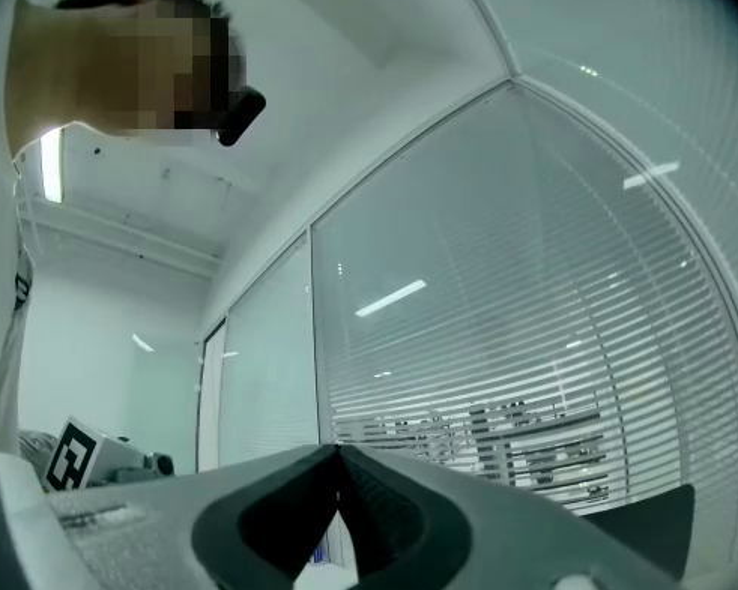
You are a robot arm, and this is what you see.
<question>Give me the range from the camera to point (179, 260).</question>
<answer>It's about 2.22 meters away.</answer>
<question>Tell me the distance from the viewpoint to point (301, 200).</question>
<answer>Estimated at 1.45 meters.</answer>
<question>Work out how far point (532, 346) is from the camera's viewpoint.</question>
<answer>About 0.47 meters from the camera.</answer>
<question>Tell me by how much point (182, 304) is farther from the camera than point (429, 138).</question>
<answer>Depth difference is 1.23 meters.</answer>
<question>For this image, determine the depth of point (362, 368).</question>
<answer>Roughly 0.74 meters from the viewpoint.</answer>
